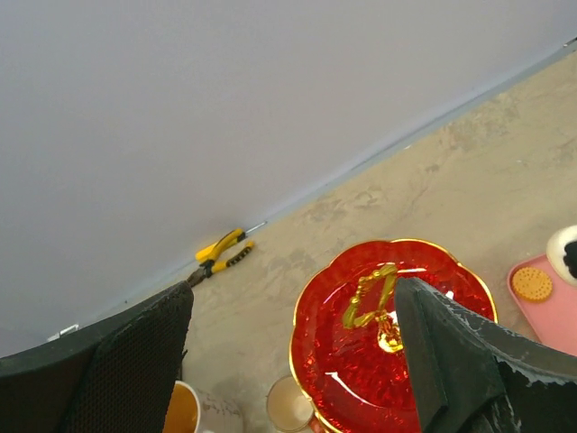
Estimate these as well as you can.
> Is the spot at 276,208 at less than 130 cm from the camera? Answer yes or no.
Yes.
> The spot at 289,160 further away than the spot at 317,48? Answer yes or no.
Yes.
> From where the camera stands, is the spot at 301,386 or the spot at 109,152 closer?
The spot at 301,386.
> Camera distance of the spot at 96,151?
53.9 cm.
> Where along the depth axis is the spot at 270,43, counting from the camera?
52.3 cm.
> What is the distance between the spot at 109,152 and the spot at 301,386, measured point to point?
41.8 cm.
